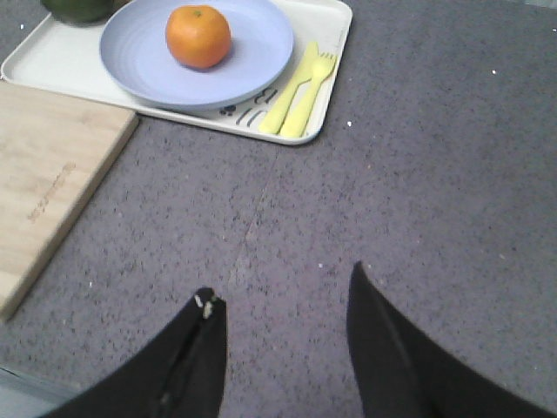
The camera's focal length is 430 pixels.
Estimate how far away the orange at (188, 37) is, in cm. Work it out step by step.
Real size ≈ 7.1 cm
Edges: (166, 37), (231, 37)
Apparent size = 231 − 166 = 65 px
Depth = focal length × real size ÷ apparent size = 430 × 7.1 ÷ 65 = 47.0 cm
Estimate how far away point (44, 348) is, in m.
0.335
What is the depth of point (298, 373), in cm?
32.4
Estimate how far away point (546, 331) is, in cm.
34.7
